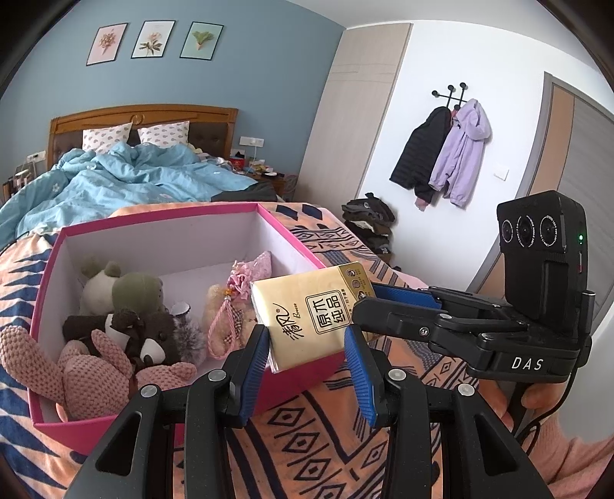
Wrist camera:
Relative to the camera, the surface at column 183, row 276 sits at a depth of 31.5 cm.
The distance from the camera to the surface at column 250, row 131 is 187.5 cm.
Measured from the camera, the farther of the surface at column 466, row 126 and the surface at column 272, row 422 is the surface at column 466, row 126.
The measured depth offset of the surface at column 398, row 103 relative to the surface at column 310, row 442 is 120.1 cm.
